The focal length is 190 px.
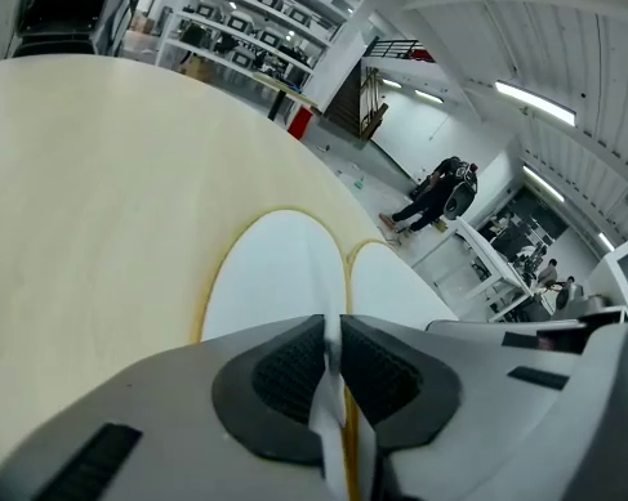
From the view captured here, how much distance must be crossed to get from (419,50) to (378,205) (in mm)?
5541

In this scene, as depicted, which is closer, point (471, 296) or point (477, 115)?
point (471, 296)

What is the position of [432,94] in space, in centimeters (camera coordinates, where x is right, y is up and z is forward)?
(329.4, 431.3, 382.8)

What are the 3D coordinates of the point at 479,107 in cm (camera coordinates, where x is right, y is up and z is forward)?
(362.1, 306.1, 271.2)

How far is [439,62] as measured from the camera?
2110 millimetres

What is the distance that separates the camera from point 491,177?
3.319 m

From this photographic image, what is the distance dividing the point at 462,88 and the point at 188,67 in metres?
4.769

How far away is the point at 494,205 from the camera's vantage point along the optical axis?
4194 mm

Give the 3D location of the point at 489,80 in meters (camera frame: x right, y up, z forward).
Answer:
(3.057, 2.899, 1.832)

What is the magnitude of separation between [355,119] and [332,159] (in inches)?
132.59

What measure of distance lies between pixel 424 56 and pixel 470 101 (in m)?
2.422

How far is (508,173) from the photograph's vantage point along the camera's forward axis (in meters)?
3.265

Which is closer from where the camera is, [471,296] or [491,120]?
[471,296]

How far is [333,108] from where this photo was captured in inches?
184.13

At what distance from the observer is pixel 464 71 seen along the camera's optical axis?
213.5 centimetres

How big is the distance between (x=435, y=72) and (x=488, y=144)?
2259 millimetres

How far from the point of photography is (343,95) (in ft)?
16.112

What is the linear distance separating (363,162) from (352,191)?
154.0 centimetres

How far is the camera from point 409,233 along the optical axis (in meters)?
2.680

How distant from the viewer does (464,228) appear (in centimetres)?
128.0
